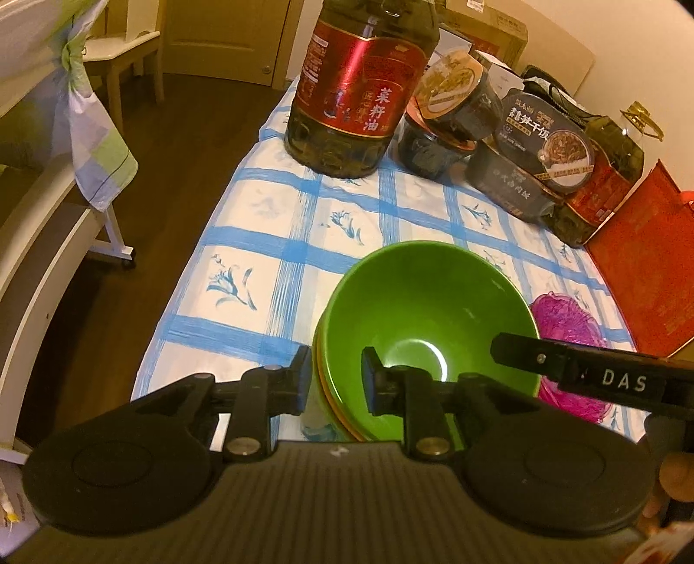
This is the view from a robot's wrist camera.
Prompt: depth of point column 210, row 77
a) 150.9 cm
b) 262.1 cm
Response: a

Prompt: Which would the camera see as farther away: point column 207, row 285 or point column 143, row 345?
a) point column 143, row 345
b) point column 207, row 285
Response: a

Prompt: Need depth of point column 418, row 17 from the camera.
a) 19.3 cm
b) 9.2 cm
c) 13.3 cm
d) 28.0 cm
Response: d

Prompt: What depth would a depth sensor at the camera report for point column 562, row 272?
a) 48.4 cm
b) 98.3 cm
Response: a

